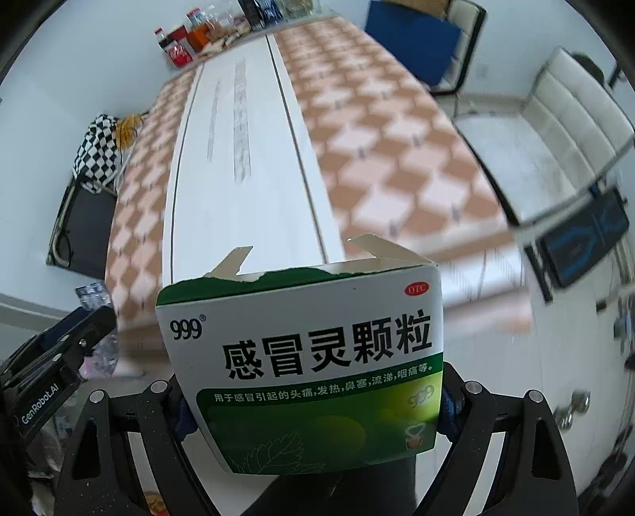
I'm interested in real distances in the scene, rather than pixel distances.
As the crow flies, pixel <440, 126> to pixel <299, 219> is 24 centimetres.
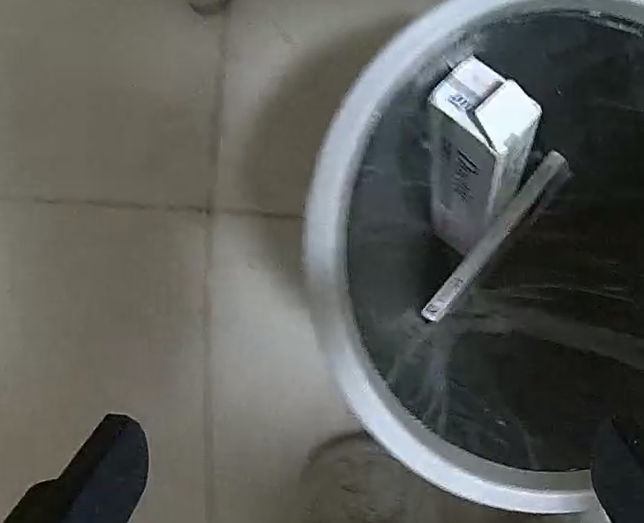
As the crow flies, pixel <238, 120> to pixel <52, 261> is 23 centimetres.
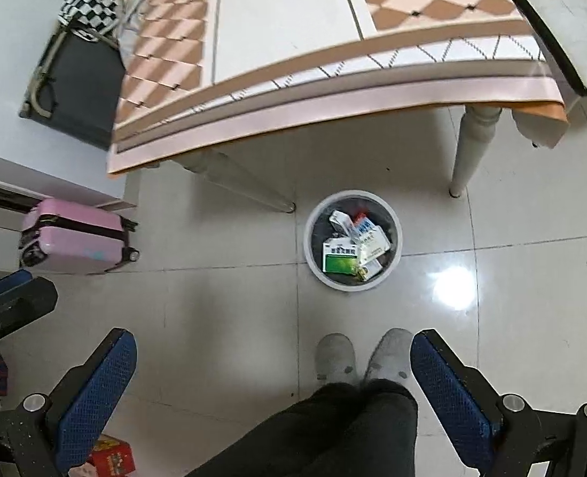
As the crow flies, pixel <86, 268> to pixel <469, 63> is 153 centimetres.
